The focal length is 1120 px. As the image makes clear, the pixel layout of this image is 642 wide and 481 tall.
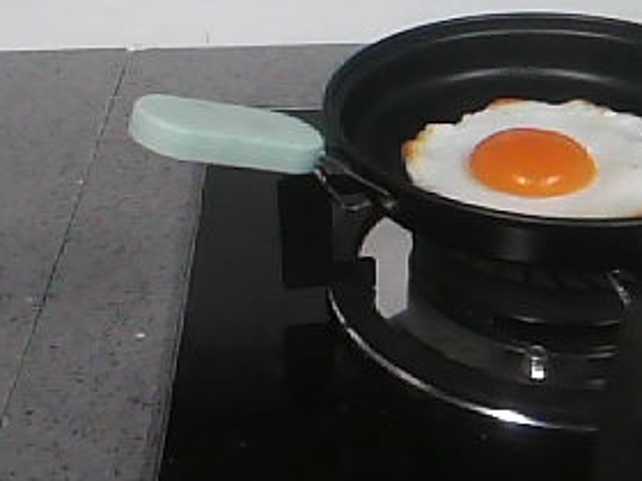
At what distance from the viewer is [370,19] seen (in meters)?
0.688

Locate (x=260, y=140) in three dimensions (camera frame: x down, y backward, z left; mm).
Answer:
(-31, -346, 19)

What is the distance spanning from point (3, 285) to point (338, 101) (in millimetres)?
166

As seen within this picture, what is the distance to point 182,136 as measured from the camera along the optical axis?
13.15 inches

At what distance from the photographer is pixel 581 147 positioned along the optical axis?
40.5 centimetres

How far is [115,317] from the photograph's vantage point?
0.456 metres

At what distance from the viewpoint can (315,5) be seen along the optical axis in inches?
26.83

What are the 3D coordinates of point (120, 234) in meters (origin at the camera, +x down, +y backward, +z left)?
(-0.003, -0.510, 0.092)

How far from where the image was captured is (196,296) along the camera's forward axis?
0.464 m

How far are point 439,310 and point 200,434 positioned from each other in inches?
4.06

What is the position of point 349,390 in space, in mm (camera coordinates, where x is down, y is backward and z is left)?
(54, -413, -10)

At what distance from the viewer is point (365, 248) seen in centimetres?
46.8

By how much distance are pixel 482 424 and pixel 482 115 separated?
0.120 metres

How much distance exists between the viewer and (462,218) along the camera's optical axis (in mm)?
358

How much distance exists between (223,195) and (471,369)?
18.0 centimetres

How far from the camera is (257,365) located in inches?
16.73

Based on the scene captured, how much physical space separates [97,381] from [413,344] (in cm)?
11.8

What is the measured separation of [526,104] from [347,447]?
15.3cm
